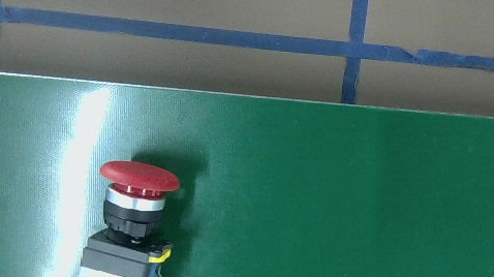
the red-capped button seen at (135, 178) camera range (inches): 9.3
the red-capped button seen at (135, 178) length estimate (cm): 3.8
